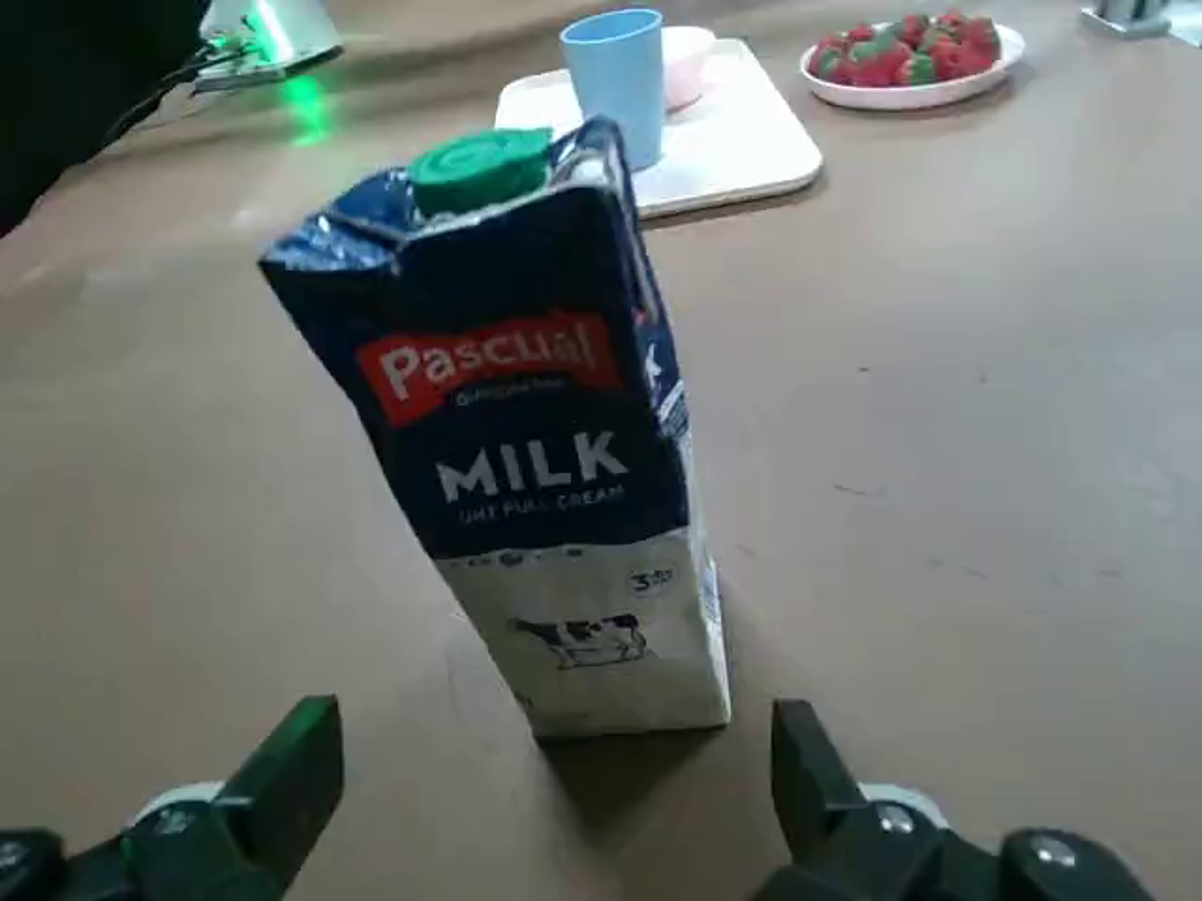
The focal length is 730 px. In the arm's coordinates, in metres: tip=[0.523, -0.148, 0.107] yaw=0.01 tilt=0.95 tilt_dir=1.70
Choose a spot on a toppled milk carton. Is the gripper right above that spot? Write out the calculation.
Toppled milk carton: pixel (474, 291)
Where the gripper would land: (633, 870)
Gap right in the image ≈ -0.003 m
Gap up in the image ≈ 0.043 m
Image right, in the arm's axes = (cos(yaw), sin(yaw)) = (cos(0.01), sin(0.01)) = (1.000, 0.010)
Image up, in the arm's axes = (-sin(yaw), cos(yaw)) = (-0.010, 1.000)
Move = gap right × image right + gap up × image up = -0.003 × (1.000, 0.010) + 0.043 × (-0.010, 1.000) = (-0.003, 0.043) m
Goal = tip + move = (0.523, -0.148) + (-0.003, 0.043) = (0.520, -0.105) m
Distance to move = √((-0.003)² + 0.043²) = 0.043 m
Lined up (within 0.02 m)? 0.043 ≥ 0.02, so no
